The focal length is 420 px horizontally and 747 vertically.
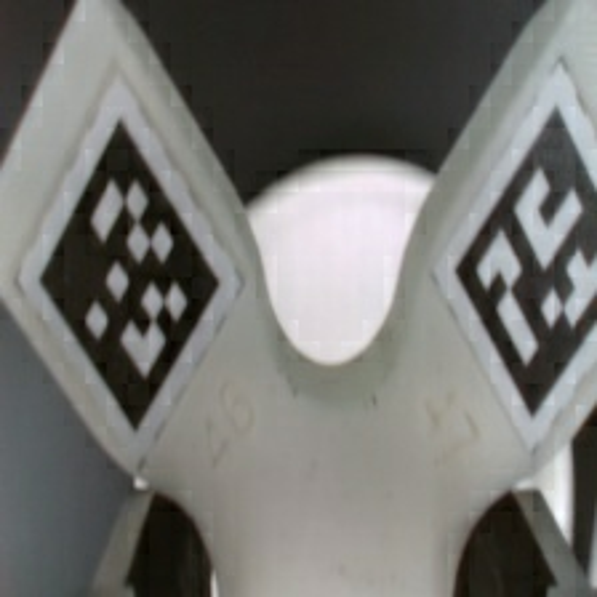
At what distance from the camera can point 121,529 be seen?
0.07 metres

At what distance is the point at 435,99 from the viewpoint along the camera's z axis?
180mm

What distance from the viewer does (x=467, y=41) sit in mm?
178

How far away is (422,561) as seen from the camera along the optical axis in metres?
0.08

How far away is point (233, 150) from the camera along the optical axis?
181 millimetres

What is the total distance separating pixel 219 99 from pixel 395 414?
0.433ft

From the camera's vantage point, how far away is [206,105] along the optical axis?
17.8 centimetres

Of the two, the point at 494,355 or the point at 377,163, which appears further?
the point at 377,163

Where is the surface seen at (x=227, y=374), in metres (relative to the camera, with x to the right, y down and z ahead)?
(-0.012, 0.007, 0.069)

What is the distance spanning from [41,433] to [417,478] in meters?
0.18

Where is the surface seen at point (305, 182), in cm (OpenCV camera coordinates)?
(0.1, -2.7, 18.0)

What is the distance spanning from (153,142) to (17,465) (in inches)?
7.07

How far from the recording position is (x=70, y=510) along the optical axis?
196 millimetres

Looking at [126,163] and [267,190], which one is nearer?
[126,163]

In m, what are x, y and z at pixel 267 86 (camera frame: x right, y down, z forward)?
(-0.015, -0.049, 0.178)

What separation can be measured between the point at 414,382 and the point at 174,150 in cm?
4.3

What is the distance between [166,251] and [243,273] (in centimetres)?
1.2

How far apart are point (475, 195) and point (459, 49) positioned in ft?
0.44

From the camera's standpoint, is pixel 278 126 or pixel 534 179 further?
pixel 278 126

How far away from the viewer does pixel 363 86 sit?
0.18 m

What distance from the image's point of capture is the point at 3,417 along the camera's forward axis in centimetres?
18.9
